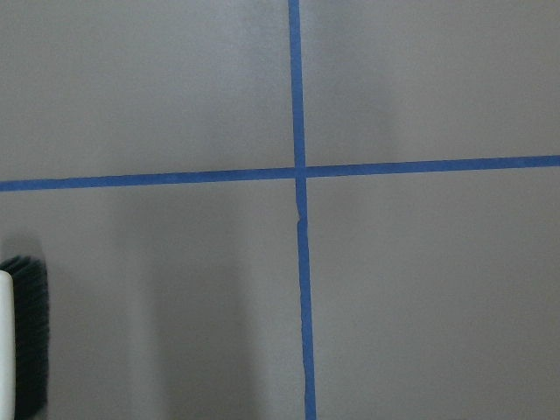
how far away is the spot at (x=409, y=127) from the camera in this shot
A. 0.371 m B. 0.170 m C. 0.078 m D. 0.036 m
A.

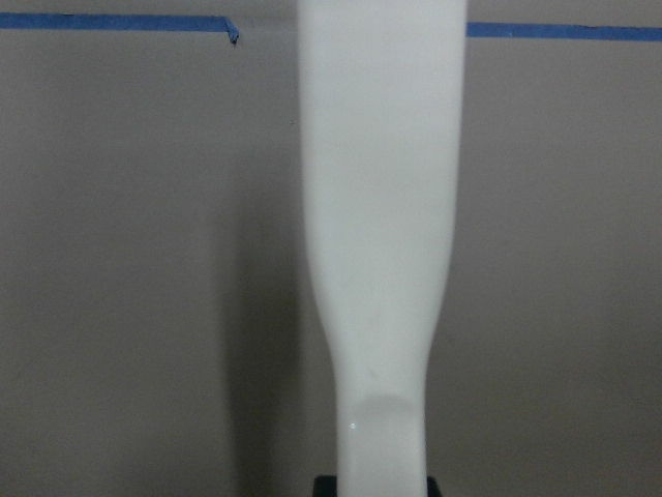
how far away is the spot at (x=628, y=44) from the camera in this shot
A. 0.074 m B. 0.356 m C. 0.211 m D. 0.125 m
B.

